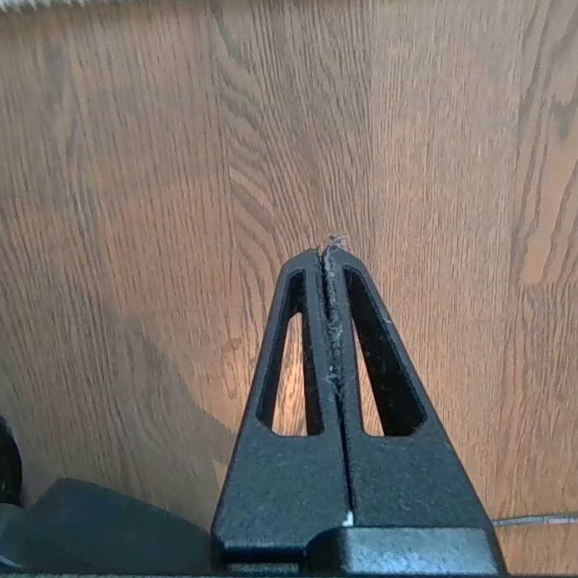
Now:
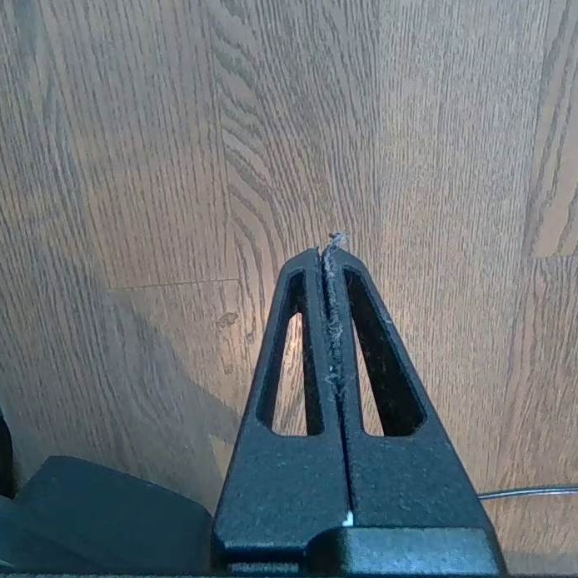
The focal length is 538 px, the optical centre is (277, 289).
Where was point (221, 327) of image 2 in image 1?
[226, 353]
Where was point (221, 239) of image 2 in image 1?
[227, 268]
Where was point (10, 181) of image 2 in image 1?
[33, 214]
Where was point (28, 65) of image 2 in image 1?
[55, 109]
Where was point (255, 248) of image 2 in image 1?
[258, 276]
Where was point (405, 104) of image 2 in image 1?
[395, 144]
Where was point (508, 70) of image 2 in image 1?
[488, 113]
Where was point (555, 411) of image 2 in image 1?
[549, 437]
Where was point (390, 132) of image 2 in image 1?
[382, 168]
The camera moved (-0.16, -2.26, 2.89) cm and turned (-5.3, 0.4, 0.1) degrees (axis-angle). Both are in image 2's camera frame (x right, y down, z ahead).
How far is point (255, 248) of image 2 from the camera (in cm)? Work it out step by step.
In image 1: (258, 276)
Lens distortion: small
Without the rotation = (258, 276) rotated by (5.3, -0.4, -0.1) degrees = (254, 226)
Parallax in y = 226 - 248 = -22 px
Pixels from centre = 226 - 289 = -63 px
Depth = (focal length * move down - pixels from centre * move ahead) / parallax = (538 * (-2.26) - (-63) * 2.89) / (-22) = (-1215.88 - (-182.07)) / (-22) = -1033.81 / (-22) = 47.0 cm
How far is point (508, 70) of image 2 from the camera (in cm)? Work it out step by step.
In image 1: (488, 113)
Lens distortion: small
Without the rotation = (488, 113) rotated by (5.3, -0.4, -0.1) degrees = (491, 56)
Parallax in x = 491 - 508 = -17 px
Pixels from centre = 491 - 277 = 214 px
Depth = (focal length * move right - pixels from centre * move ahead) / parallax = (538 * (-0.16) - 214 * 2.89) / (-17) = (-86.08 - 618.46) / (-17) = -704.54 / (-17) = 41.4 cm
